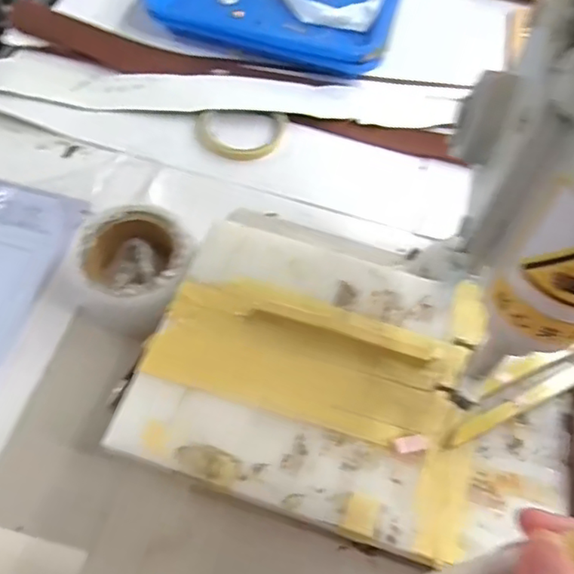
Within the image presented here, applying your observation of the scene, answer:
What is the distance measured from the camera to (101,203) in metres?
0.538

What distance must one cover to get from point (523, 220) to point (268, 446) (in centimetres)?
22.7

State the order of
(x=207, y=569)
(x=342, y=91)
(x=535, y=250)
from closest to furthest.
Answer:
(x=535, y=250) → (x=207, y=569) → (x=342, y=91)

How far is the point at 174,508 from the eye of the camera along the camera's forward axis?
417 millimetres

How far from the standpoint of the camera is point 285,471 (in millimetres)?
382

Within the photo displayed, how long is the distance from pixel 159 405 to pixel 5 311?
7.13 inches

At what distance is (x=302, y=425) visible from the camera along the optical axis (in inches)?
15.68

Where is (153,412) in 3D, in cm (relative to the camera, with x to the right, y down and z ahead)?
(-8.9, 8.3, 39.4)

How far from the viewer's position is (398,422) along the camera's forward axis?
0.408 metres

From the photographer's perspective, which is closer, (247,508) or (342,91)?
(247,508)

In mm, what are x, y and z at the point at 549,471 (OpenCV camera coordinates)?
(173, 121, 388)

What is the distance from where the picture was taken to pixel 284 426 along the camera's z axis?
39.8cm

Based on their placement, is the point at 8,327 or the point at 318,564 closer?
the point at 318,564

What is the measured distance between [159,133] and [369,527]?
0.421 metres

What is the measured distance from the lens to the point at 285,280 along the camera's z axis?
455 mm

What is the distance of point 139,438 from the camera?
1.258 feet

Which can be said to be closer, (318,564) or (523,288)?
(523,288)

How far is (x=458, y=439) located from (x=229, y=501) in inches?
6.50

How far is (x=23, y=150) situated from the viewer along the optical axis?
56.5 centimetres

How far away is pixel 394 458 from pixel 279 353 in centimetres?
10.7

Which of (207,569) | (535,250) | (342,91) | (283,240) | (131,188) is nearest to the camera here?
(535,250)

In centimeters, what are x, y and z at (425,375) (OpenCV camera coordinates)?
(9.8, 6.2, 41.6)
